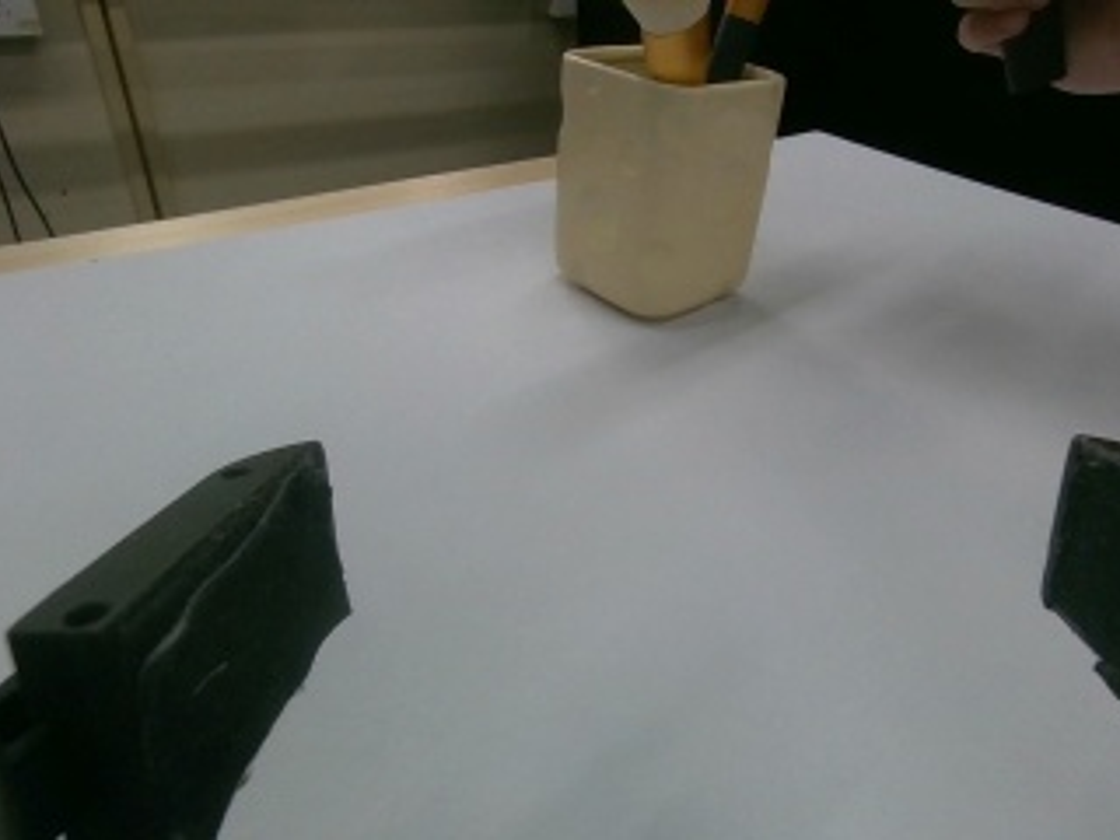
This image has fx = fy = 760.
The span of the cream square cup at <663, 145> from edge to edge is 9.6 centimetres.
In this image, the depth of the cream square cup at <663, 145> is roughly 31.4 centimetres.
